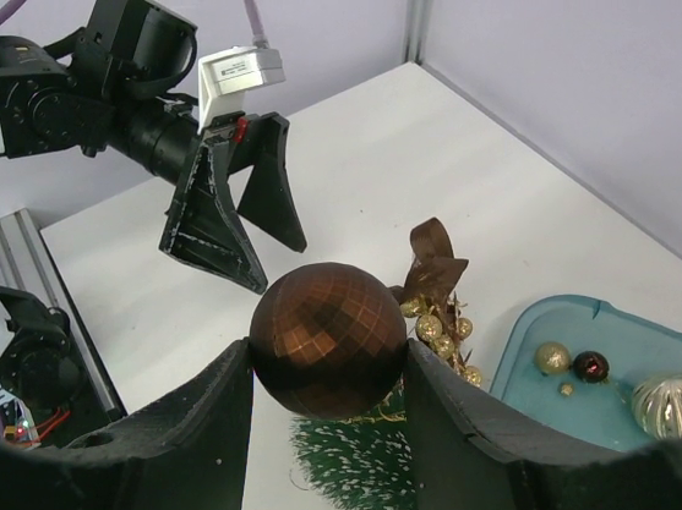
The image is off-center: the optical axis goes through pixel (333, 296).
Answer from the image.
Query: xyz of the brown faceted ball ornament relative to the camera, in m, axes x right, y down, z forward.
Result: (-0.001, 0.009, 0.133)
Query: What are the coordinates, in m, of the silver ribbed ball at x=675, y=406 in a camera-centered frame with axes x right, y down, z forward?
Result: (0.338, 0.109, 0.468)
